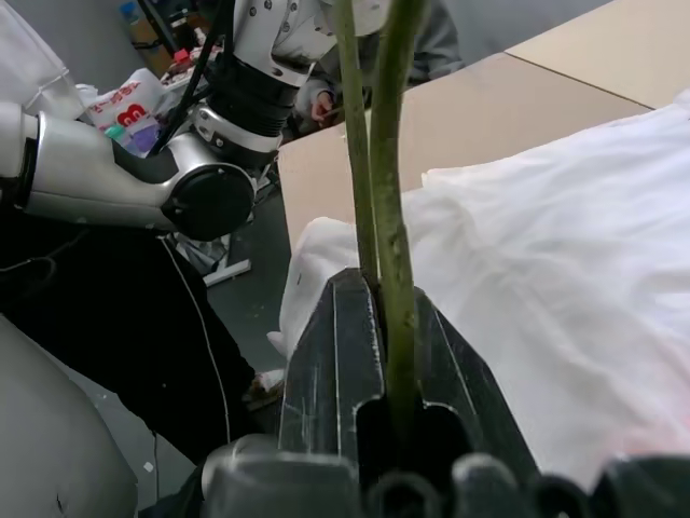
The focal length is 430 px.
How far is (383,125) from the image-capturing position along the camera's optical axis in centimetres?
6.1

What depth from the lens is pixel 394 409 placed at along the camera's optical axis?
0.06 m

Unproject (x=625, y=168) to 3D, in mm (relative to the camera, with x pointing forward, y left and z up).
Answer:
(349, -237, 72)

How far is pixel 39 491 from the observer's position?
0.22m

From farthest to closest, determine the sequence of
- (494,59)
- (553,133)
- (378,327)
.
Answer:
(494,59) > (553,133) > (378,327)

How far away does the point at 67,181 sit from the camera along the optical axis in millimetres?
274

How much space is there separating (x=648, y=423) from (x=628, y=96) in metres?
0.37

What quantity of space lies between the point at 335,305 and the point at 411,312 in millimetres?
14

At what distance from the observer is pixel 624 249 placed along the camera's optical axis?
284 millimetres

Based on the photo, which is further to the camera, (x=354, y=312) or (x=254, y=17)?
(x=254, y=17)

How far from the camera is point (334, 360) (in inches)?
2.49

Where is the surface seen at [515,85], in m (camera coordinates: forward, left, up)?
(0.557, -0.232, 0.223)

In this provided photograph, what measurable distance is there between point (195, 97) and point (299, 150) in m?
0.37

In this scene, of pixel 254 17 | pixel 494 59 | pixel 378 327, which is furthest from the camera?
pixel 494 59

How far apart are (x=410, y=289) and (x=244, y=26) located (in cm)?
25.7

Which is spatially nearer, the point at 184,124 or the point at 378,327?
the point at 378,327

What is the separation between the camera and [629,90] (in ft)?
1.46

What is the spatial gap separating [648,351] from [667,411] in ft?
0.11

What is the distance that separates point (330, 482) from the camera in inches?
1.82

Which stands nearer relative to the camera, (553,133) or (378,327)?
(378,327)

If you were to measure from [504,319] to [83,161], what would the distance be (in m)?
0.29

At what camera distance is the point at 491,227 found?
1.152 feet

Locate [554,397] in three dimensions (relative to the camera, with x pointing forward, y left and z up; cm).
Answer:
(23.2, -11.8, -7.8)
